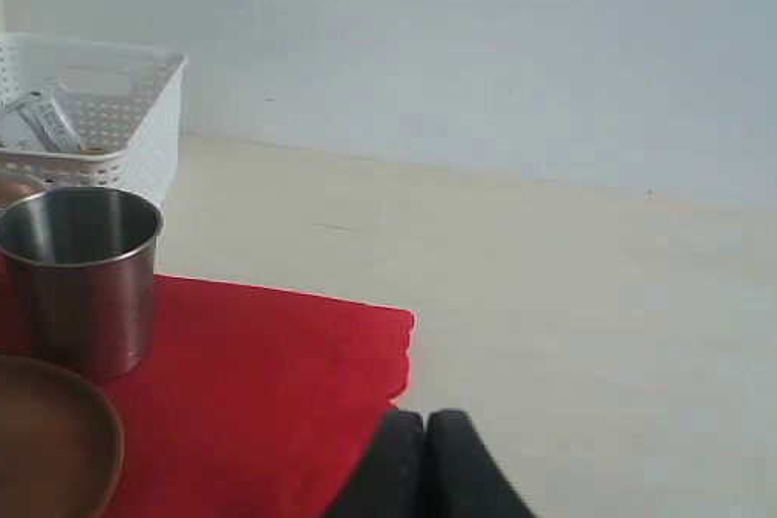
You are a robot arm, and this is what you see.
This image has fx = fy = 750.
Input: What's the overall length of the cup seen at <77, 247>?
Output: Around 93 millimetres
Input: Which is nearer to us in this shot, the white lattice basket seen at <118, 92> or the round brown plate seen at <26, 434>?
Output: The round brown plate
